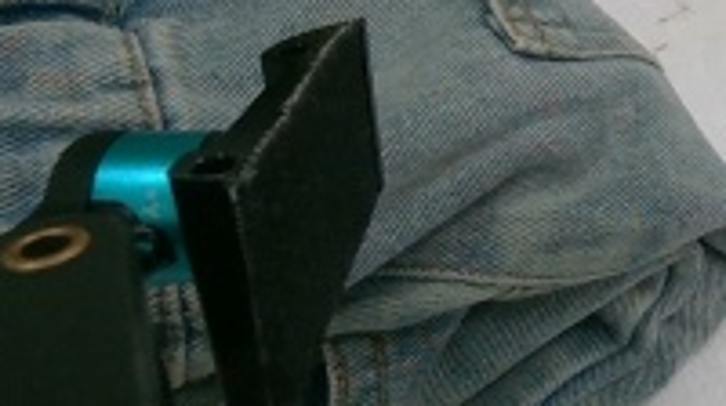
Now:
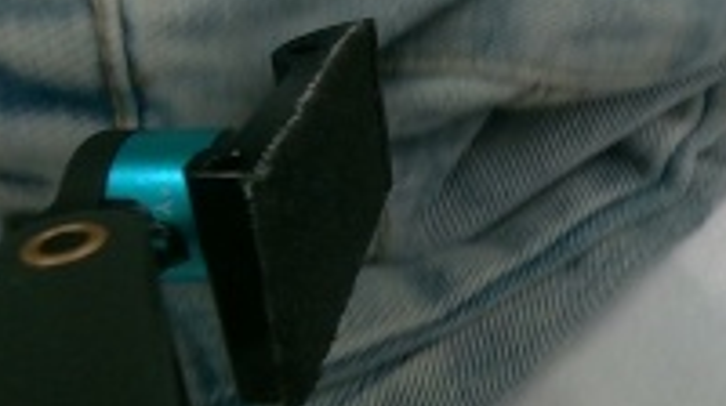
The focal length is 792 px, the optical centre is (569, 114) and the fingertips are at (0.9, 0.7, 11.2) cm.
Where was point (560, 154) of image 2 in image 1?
[539, 328]
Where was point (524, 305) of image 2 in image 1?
out of view
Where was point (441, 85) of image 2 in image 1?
[433, 288]
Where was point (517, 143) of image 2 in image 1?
[500, 322]
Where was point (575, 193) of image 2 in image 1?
[553, 361]
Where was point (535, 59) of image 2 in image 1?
[511, 270]
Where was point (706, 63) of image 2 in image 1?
[663, 253]
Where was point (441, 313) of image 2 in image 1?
out of view
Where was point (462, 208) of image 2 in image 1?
[453, 378]
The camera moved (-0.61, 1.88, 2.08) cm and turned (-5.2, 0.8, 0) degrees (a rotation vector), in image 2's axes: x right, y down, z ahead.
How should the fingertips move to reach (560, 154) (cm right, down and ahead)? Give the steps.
Match in image 1: (539, 328)
Lens distortion: small
Corrected for the turn = (539, 328) rotated by (5.2, -0.8, 0) degrees = (529, 253)
Disparity in y = 253 - 154 = 99 px
Pixels from centre = 253 - 114 = 139 px
Depth = (focal length × move down - pixels from centre × move ahead) / disparity = (792 × 1.88 - 139 × 2.08) / 99 = (1488.96 - 289.12) / 99 = 1199.84 / 99 = 12.1 cm
Right of the camera = (x - centre x) × depth / focal length = (560 - 569) × 12.1 / 792 = -0.1 cm
Down from the camera = (y - centre y) × depth / focal length = (154 - 114) × 12.1 / 792 = 0.6 cm
From the fingertips = (right, down, depth) - fingertips = (-0.1, 0.6, 12.1) - (0.9, 0.7, 11.2) = (-1.0, -0.1, 0.9) cm
Between the fingers? maybe
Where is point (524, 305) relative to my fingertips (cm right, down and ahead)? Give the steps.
Match in image 1: out of view, so can't triangulate
Depth by eye ≈ 12.3 cm
Right of the camera = (x - centre x) × depth / focal length = (524 - 569) × 12.3 / 792 = -0.7 cm
Down from the camera = (y - centre y) × depth / focal length = (305 - 114) × 12.3 / 792 = 3.0 cm
From the fingertips = (right, down, depth) - fingertips = (-0.7, 3.0, 12.3) - (0.9, 0.7, 11.2) = (-1.6, 2.3, 1.1) cm
Between the fingers? no
